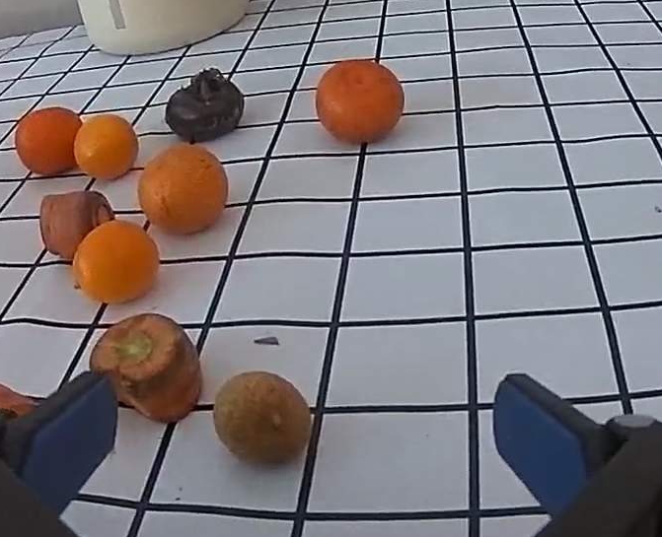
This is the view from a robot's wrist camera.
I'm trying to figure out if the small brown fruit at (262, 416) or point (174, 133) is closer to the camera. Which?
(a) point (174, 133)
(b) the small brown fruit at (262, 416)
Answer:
b
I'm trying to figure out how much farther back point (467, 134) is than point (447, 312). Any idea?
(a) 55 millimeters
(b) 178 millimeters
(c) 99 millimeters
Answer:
c
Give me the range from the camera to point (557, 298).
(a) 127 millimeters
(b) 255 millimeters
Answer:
b
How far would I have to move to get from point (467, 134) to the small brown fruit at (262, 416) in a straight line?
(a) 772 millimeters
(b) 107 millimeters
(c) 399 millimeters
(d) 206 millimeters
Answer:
d
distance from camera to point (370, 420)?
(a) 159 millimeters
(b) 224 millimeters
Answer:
b
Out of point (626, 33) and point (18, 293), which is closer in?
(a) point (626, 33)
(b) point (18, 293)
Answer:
b
